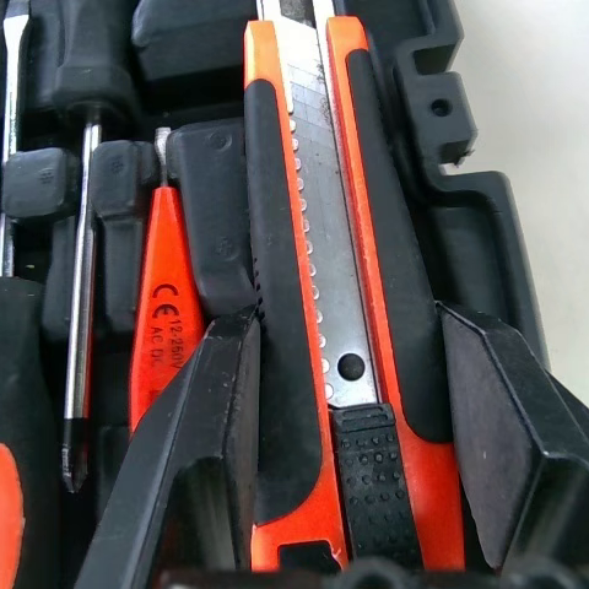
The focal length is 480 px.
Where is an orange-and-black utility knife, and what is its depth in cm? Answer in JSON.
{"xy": [360, 479], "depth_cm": 9.2}
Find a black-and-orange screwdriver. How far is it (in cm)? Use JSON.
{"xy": [168, 330], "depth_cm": 10.6}
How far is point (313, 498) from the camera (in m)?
0.090
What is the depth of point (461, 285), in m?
0.099
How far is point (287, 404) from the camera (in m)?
0.097
